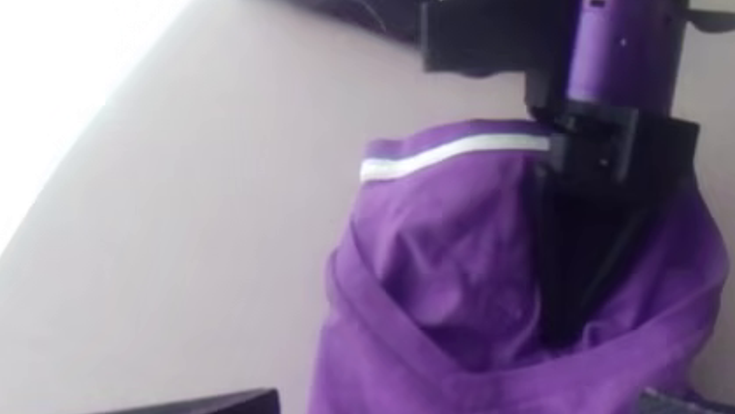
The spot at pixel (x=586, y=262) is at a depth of 205 millimeters.
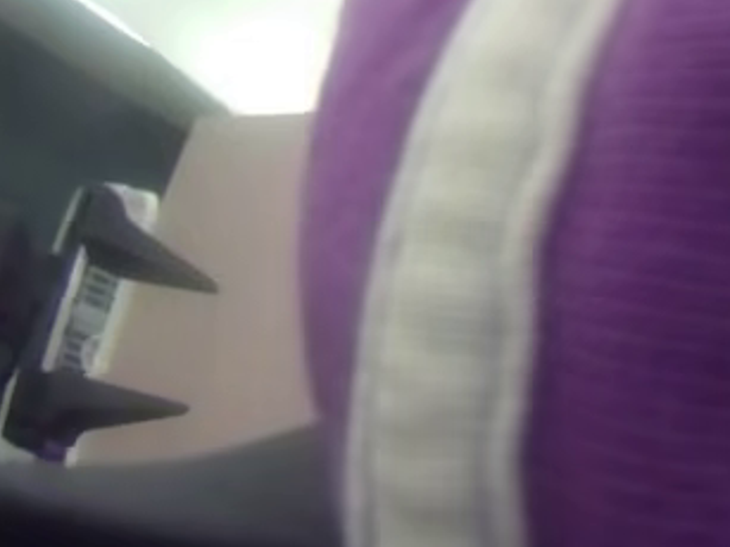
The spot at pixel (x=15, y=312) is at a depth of 441 millimeters.
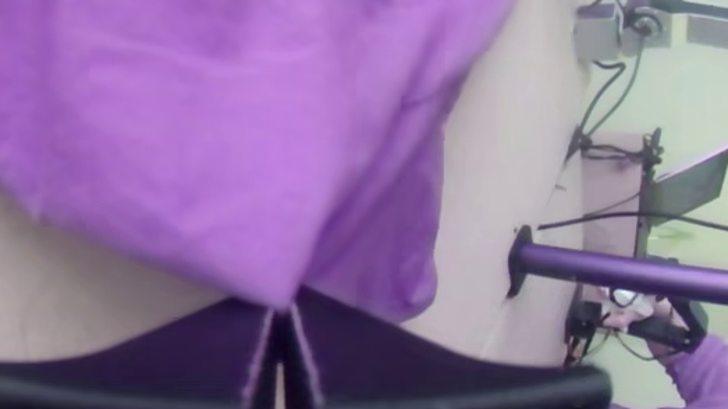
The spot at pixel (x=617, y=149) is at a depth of 967 millimeters.
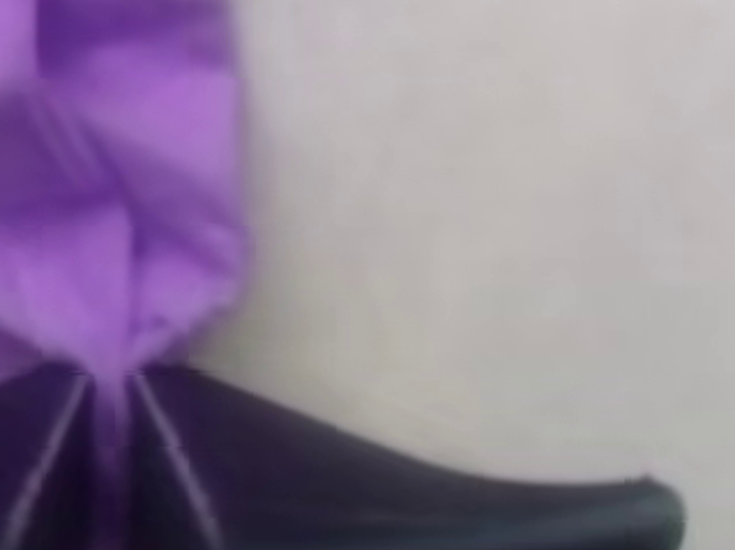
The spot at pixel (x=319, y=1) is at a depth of 99 millimeters.
